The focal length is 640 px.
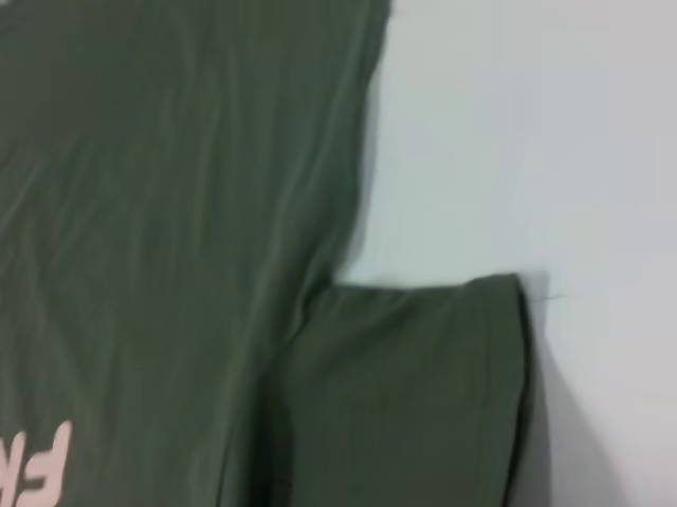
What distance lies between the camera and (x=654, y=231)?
0.232 meters

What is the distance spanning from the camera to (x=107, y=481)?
0.318m

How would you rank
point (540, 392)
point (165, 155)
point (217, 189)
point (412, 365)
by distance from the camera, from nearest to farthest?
point (540, 392) < point (412, 365) < point (217, 189) < point (165, 155)

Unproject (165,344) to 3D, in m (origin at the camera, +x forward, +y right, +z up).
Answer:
(0.339, -0.094, -0.047)

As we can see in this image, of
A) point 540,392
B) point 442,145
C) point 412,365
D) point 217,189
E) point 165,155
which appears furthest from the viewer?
point 165,155

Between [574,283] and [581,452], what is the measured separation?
0.061m

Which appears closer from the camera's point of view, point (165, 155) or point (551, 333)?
point (551, 333)

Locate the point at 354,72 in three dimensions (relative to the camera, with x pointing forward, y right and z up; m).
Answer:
(0.354, 0.005, 0.102)

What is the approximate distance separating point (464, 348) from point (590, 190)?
0.079 metres

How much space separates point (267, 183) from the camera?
35.3 centimetres

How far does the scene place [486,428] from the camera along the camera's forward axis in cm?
23.2

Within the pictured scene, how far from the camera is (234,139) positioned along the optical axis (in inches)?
15.22

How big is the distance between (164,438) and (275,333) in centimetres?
7.6

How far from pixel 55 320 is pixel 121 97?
0.178m

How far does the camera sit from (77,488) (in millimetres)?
327

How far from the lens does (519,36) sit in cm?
30.4

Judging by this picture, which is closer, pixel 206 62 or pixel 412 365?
pixel 412 365

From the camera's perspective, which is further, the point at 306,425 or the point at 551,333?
the point at 306,425

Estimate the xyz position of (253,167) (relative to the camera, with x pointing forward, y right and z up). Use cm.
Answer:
(36.6, -5.2, 5.1)

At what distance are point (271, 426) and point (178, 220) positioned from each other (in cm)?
15.5

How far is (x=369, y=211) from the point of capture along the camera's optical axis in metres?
0.306

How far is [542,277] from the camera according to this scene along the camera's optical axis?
24.7 centimetres

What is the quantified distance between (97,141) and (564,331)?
368 mm
